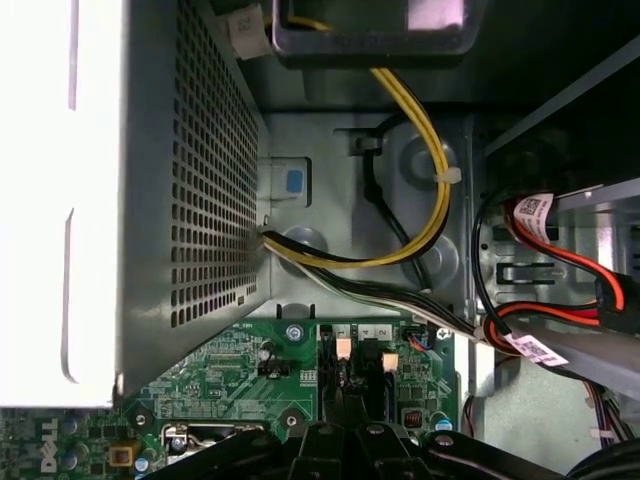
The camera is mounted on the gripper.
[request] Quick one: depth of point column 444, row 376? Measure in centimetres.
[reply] Approximately 19.5 centimetres.
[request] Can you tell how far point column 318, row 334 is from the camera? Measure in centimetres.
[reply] Depth: 19.6 centimetres.
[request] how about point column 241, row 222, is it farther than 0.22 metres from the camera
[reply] No.
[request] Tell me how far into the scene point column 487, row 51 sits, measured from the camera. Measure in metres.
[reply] About 0.141 metres.
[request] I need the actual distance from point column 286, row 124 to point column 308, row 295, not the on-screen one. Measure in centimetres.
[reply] Best guess: 9.2 centimetres.
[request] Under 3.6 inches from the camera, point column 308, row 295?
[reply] No.
